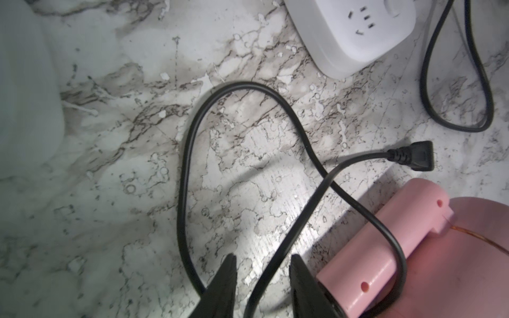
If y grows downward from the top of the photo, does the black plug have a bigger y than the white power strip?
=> Yes
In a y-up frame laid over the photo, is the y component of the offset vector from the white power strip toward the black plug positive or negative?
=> Negative
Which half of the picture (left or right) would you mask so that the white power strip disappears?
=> Right
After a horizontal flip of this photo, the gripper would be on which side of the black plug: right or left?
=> Right
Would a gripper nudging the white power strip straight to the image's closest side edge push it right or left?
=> Right
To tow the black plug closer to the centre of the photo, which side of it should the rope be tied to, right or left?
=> Left
